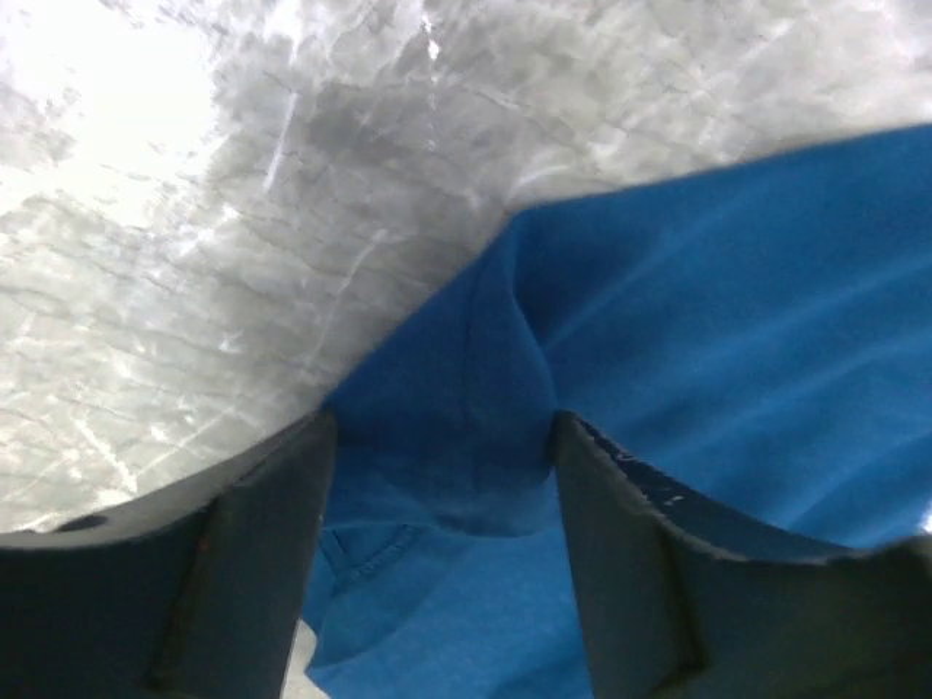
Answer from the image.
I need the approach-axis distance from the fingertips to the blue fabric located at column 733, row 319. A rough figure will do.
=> 2 centimeters
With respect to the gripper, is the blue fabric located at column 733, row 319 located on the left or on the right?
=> right
